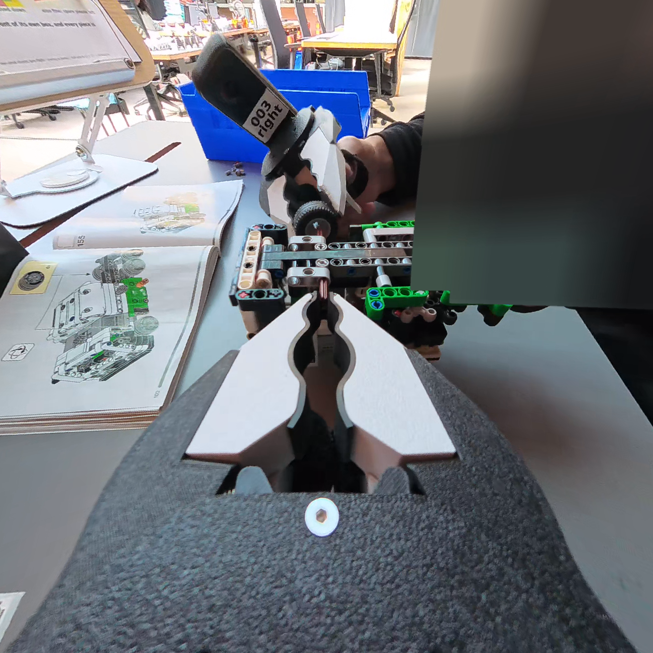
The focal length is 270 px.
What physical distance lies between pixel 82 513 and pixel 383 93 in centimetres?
388.9

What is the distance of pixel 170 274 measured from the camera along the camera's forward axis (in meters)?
0.257

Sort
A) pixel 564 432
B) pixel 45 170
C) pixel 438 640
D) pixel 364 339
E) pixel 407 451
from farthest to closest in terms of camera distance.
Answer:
1. pixel 45 170
2. pixel 564 432
3. pixel 364 339
4. pixel 407 451
5. pixel 438 640

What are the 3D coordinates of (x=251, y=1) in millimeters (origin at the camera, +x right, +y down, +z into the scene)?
(-1112, -4798, 4045)

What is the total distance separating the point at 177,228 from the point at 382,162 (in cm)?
25.1

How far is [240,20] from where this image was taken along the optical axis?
140.92 inches

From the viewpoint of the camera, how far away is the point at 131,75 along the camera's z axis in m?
0.374

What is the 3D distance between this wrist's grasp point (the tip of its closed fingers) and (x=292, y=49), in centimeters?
341.1

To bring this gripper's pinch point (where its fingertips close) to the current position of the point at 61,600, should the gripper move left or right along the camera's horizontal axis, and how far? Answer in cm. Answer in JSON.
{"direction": "left", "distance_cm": 4.2}

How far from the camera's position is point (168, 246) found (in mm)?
302

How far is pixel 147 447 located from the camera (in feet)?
0.214

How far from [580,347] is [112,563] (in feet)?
0.983

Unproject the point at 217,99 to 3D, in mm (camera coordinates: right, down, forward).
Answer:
(-92, -191, 230)

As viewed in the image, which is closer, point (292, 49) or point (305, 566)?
point (305, 566)

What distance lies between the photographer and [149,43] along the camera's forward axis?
2.524 metres

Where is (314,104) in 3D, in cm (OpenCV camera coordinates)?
(-1.8, -33.3, 41.1)

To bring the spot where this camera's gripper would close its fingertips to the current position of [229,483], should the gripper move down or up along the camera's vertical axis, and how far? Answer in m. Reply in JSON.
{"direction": "down", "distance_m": 0.048}

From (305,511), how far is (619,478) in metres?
0.213

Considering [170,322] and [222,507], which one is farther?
[170,322]

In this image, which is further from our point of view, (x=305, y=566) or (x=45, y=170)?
(x=45, y=170)

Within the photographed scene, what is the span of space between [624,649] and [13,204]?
613 mm

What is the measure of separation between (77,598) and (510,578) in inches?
2.68

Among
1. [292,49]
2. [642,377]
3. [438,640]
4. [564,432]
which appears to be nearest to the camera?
[438,640]

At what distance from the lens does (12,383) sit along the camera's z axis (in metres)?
0.195

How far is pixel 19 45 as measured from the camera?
0.948 feet

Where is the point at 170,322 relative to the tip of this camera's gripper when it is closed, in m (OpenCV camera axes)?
(-0.132, 0.011, 0.080)

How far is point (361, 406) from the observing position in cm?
7.6
